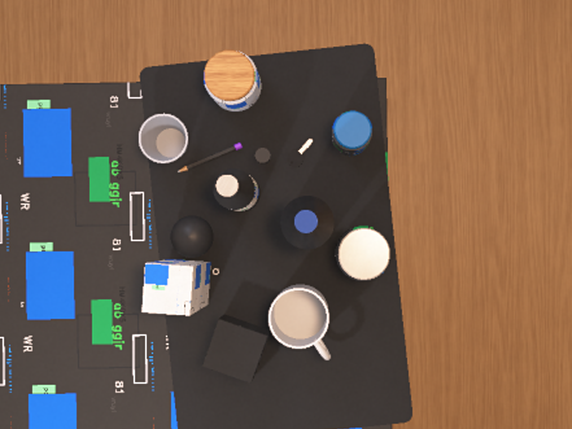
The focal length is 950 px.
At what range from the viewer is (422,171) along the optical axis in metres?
2.346

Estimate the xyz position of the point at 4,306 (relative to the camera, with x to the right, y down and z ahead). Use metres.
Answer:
(-0.452, 0.148, 1.539)

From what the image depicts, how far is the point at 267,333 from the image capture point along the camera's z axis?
1.464 metres

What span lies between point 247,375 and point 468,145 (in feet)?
3.674

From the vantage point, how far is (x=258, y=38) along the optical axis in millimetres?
2369

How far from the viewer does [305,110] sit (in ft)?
5.005

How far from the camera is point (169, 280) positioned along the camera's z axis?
131.9 cm

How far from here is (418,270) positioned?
2342mm

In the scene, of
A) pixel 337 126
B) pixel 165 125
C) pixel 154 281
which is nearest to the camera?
pixel 154 281

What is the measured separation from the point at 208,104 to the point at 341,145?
245 millimetres

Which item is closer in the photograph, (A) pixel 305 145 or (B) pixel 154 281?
(B) pixel 154 281

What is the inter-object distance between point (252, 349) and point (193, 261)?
177mm

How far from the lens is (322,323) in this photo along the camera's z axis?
151.3 centimetres

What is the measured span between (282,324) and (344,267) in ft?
0.547

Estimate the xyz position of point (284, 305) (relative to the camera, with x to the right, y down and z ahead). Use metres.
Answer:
(-0.002, 0.146, 1.516)

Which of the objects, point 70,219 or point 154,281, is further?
point 70,219

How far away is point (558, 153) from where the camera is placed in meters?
2.334
